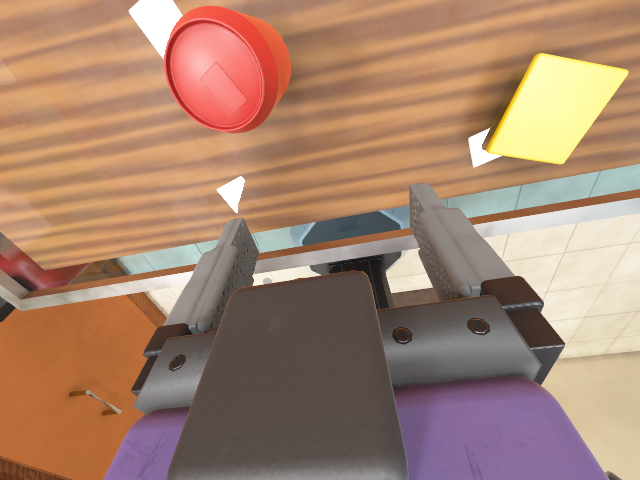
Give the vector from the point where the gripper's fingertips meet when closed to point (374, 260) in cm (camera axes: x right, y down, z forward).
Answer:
(22.2, 9.6, 94.5)

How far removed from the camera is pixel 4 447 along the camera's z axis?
2.968ft

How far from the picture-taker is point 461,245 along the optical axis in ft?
0.322

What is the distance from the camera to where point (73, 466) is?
1.091 m

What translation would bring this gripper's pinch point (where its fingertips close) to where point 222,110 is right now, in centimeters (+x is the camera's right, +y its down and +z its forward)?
(-6.3, -6.7, 0.3)

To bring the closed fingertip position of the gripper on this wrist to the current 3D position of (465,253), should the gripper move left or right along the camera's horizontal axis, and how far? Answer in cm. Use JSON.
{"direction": "right", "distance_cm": 4.7}

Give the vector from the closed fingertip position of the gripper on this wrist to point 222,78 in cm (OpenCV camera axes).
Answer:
(-5.9, -8.0, -0.8)

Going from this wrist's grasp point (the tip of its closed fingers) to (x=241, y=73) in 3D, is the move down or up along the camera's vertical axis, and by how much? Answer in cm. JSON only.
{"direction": "up", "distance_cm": 8.3}

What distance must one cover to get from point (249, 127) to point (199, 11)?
2.36 inches

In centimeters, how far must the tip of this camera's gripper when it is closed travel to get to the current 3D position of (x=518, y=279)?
9.8

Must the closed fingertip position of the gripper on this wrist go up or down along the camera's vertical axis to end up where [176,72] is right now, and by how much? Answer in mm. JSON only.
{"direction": "up", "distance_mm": 83}

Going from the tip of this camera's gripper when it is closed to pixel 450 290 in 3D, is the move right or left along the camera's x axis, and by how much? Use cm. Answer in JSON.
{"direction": "right", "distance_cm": 4.7}

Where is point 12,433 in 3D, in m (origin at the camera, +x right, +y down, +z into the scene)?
(-1.077, 0.678, 0.930)

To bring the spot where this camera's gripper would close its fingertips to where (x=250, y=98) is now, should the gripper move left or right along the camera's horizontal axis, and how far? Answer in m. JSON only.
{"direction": "left", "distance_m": 0.045}

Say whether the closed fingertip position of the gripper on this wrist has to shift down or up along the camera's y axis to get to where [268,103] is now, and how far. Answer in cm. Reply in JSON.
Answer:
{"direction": "up", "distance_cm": 7.3}

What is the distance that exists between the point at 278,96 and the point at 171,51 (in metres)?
0.063

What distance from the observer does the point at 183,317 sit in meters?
0.100

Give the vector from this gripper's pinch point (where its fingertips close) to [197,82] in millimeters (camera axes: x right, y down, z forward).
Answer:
(-74, -79, -6)

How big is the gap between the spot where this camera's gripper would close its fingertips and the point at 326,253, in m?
0.205

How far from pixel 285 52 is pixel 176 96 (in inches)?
3.99
